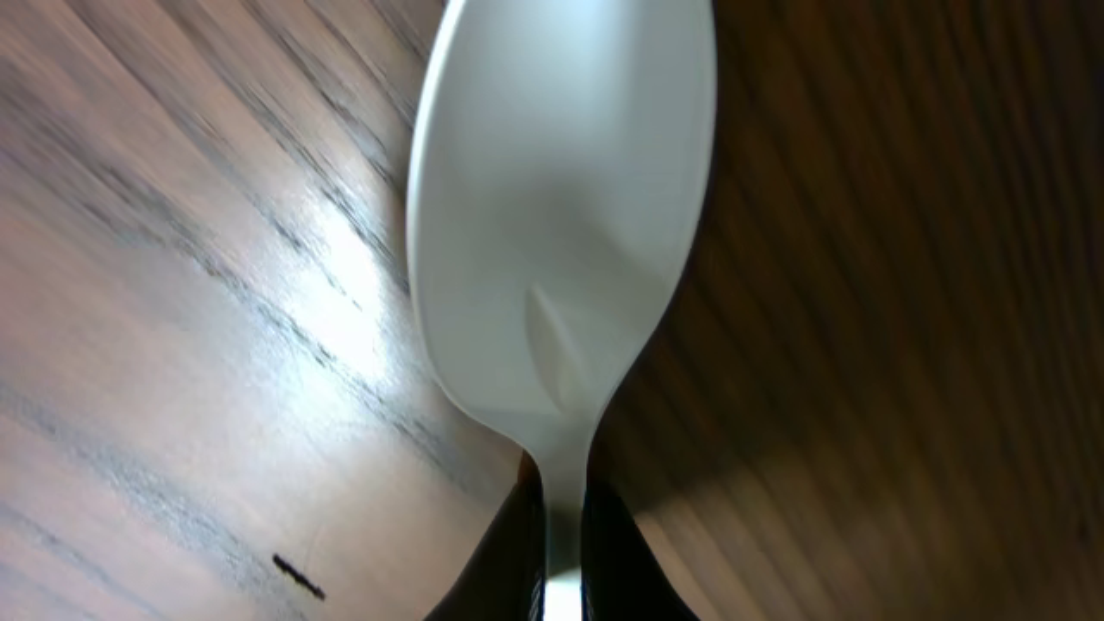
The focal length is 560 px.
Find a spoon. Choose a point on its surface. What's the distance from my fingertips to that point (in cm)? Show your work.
Where the fingertips would meet: pixel (551, 509), depth ~ 9.5 cm
Spoon: pixel (561, 152), depth ~ 6.2 cm
Ahead = object depth - fingertip depth = 6.2 - 9.5 = -3.3 cm
Right of the fingertips ~ 0.1 cm
Down from the fingertips ~ -5.1 cm
Distance = sqrt(ahead**2 + right**2 + down**2) = sqrt((-3.3)**2 + 0.1**2 + (-5.1)**2) = 6.1 cm
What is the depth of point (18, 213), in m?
0.07
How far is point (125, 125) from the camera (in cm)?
6.7
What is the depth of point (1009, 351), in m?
0.09
